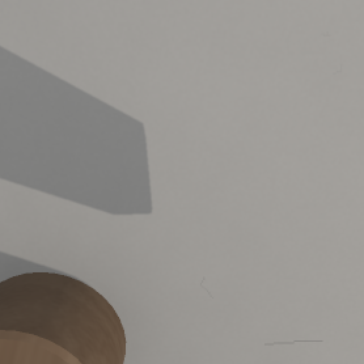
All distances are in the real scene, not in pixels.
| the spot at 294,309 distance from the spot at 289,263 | 10 millimetres |
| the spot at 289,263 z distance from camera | 120 millimetres |
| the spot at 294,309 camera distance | 123 millimetres |
